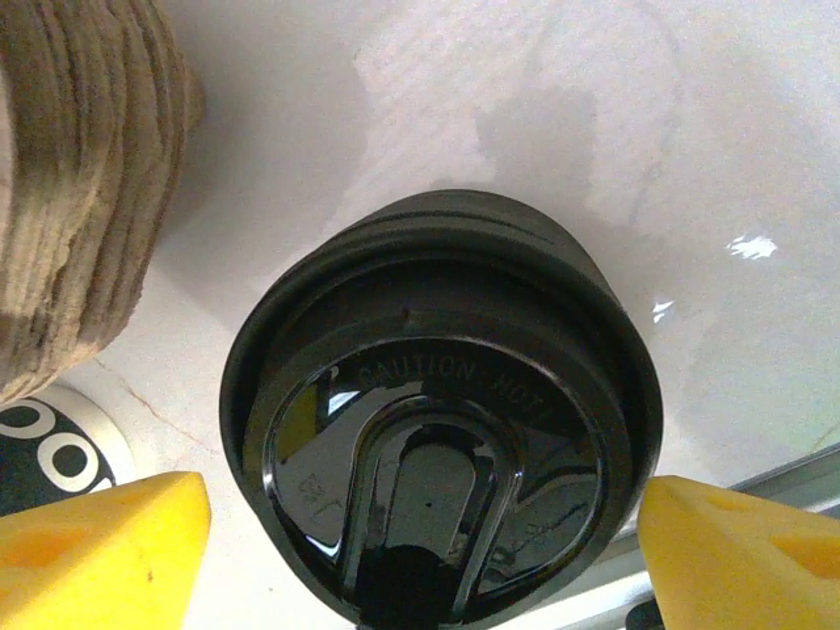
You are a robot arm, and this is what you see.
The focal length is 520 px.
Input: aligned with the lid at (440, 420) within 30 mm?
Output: yes
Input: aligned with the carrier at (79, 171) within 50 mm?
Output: no
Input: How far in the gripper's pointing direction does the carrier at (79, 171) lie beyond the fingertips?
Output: 1.3 cm
